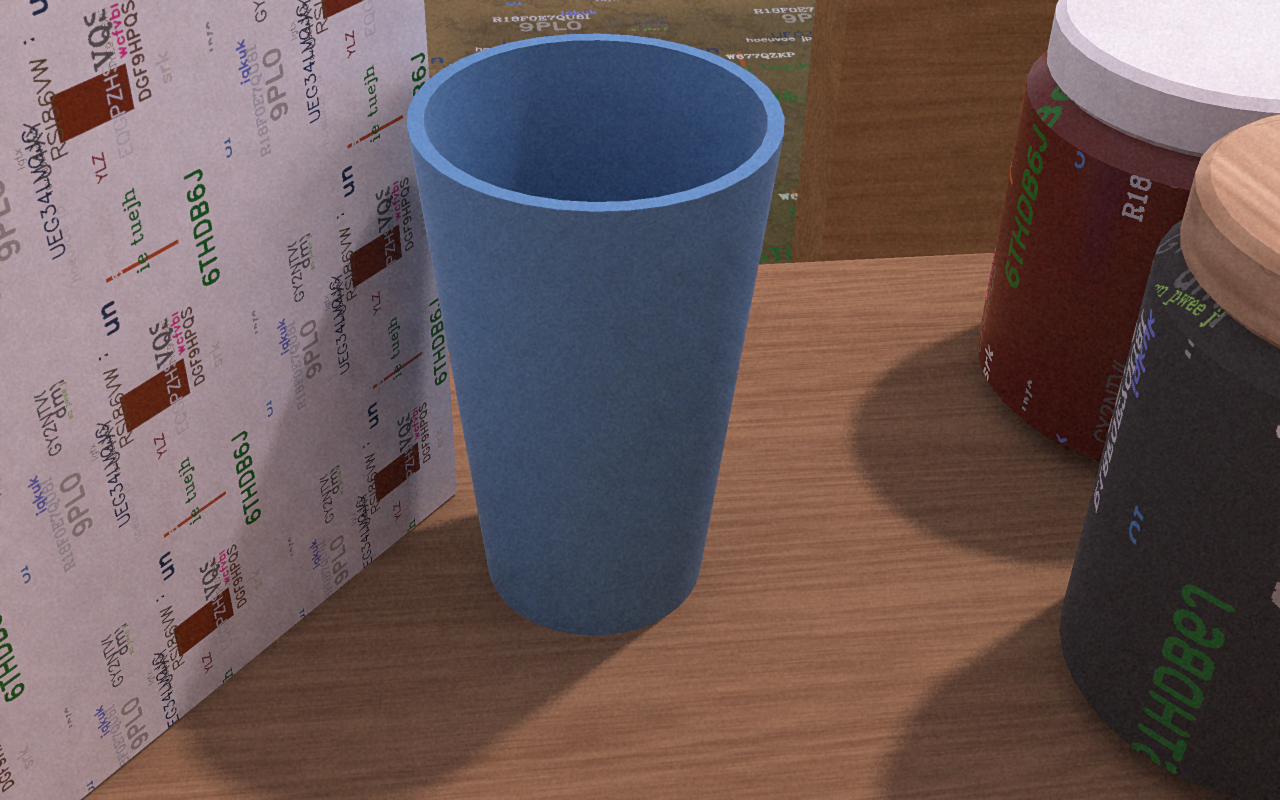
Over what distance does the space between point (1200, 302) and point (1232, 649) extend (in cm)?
6.3

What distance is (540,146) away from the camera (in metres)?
0.315

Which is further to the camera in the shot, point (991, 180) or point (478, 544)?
point (991, 180)

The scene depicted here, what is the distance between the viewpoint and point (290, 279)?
287 millimetres

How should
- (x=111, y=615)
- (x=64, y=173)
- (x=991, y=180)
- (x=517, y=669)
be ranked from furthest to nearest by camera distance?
(x=991, y=180) > (x=517, y=669) > (x=111, y=615) > (x=64, y=173)

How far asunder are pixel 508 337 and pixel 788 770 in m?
0.101

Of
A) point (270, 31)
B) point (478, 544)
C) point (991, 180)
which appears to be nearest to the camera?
point (270, 31)

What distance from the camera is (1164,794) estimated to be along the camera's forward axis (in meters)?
0.300

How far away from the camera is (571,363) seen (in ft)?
0.910

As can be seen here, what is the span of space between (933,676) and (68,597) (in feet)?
0.555

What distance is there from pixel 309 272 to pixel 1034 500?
0.584ft

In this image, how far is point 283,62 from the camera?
0.870ft

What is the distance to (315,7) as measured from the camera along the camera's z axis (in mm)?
267

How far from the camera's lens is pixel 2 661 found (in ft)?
0.861

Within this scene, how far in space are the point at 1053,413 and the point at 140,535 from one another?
0.211m

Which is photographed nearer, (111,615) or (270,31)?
(270,31)

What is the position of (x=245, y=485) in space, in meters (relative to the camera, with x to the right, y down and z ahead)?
(-0.075, 0.016, 0.299)

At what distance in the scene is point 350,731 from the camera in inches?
12.11

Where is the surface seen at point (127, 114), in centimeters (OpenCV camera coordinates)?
(-7.9, -4.4, 24.2)

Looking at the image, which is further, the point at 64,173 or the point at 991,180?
the point at 991,180

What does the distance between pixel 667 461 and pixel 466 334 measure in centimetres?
4.6

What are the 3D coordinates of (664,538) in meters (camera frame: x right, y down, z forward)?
(0.005, 0.028, 0.315)

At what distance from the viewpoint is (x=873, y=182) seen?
1.250 metres
